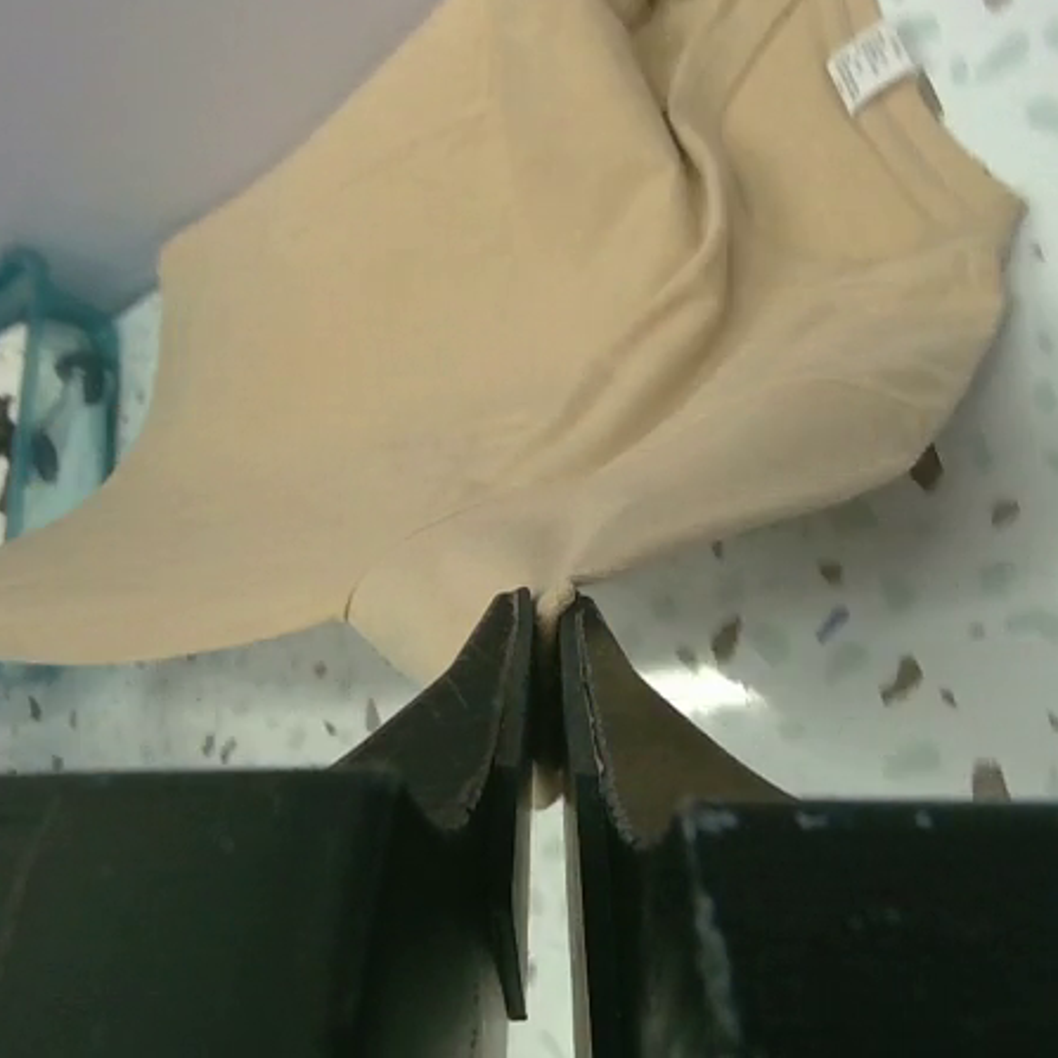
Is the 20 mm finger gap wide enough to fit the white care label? no
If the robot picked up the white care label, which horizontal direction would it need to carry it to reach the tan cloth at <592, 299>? left
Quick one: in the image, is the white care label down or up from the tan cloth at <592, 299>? up
